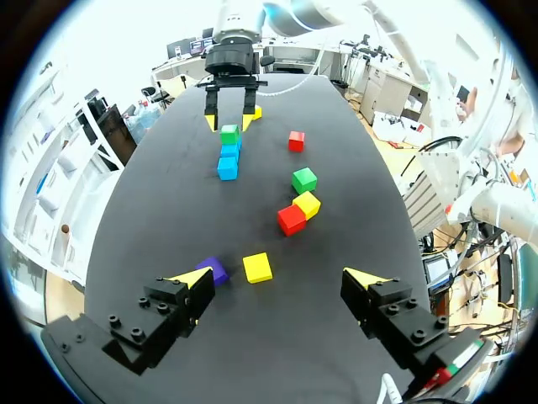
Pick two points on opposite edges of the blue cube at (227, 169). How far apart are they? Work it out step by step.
Actual size ≈ 4.0 cm
Edge pixels: (227, 157), (227, 179)
Size in the image = 179 - 157 = 22 px
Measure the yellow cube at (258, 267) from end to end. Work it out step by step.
Actual size ≈ 3.0 cm
Edge pixels: (245, 271), (269, 265)
Size in the image = √((269 - 245)² + (271 - 265)²) = 25 px
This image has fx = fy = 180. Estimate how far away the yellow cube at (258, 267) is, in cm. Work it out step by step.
Depth = focal length · actual size / size in the image = 180 · 3.0 / 25 = 21.6 cm
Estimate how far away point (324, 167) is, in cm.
33.7
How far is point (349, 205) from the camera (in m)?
0.290
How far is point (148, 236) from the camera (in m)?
0.252
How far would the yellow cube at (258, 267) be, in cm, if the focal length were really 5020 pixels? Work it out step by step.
Depth = focal length · actual size / size in the image = 5020 · 3.0 / 25 = 602.4 cm
